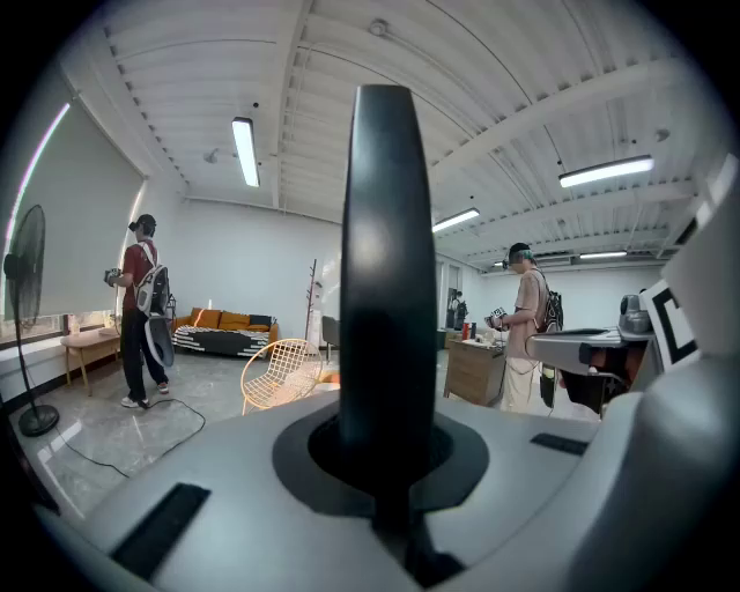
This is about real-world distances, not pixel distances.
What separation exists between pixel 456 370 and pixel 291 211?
3741 mm

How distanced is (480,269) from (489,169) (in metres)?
4.317

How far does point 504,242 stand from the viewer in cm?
374.0

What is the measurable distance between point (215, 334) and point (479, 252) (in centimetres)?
650.1

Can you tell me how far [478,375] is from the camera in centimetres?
139.1

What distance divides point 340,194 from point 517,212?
3.226 metres

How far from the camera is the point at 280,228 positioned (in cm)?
308.8

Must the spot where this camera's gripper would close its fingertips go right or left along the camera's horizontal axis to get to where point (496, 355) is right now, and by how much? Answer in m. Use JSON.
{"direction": "right", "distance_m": 1.106}

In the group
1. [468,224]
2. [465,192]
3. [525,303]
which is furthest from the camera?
[468,224]

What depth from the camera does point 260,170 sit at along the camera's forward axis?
205.8cm

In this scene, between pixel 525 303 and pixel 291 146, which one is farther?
pixel 291 146

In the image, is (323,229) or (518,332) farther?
(323,229)

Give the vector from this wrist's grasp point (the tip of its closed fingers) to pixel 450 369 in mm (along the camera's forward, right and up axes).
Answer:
(1559, 792, -701)

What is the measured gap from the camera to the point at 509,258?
1309 millimetres

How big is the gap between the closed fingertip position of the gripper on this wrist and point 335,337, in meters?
2.434

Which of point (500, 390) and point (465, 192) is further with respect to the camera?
point (465, 192)

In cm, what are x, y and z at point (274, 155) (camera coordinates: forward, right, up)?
(160.5, -120.1, 172.6)

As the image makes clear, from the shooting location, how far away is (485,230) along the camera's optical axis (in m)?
3.392

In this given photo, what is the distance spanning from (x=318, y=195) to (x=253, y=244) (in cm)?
152.9

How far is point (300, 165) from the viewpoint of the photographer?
6.754ft

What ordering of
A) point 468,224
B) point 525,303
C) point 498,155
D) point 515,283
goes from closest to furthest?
1. point 525,303
2. point 498,155
3. point 468,224
4. point 515,283

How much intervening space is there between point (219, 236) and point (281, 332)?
7.258 ft

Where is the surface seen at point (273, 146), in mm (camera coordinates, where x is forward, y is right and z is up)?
(1473, -1155, 1748)

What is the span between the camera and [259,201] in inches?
107.98

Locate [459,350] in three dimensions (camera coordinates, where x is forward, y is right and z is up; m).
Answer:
(1.607, 0.858, -0.536)

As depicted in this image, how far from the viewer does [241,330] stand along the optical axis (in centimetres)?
255.1

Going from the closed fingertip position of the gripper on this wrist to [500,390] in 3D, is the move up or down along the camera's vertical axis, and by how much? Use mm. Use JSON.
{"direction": "down", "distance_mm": 931}
